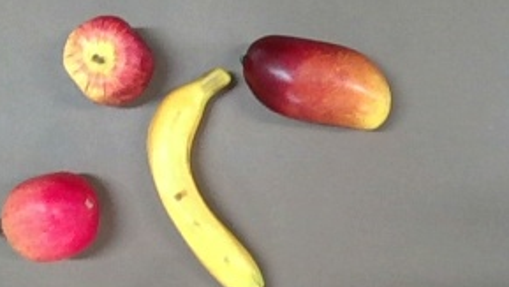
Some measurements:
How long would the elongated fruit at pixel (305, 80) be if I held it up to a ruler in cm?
Roughly 11.8 cm.
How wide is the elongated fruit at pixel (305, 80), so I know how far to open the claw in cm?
About 6.3 cm across.
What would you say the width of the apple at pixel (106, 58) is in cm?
Best guess: 7.1 cm.
